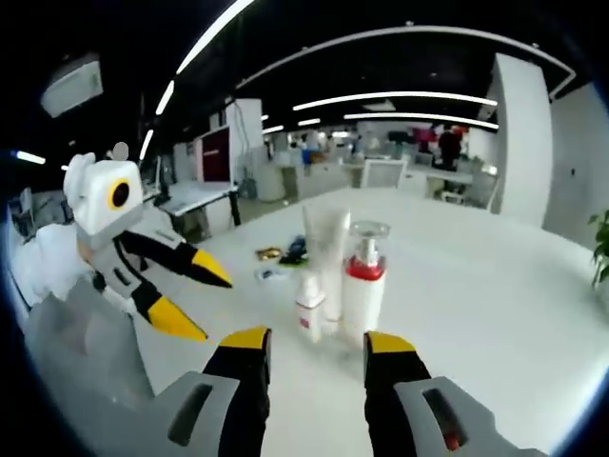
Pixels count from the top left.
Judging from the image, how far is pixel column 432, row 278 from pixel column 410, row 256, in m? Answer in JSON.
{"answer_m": 0.094}
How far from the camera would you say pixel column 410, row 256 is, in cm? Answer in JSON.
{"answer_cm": 44.4}
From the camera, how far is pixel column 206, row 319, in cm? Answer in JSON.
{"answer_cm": 29.3}
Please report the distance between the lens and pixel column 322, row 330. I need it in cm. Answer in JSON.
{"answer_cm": 27.2}
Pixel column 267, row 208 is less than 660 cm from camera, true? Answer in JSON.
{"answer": true}
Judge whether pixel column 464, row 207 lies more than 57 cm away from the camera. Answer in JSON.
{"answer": true}
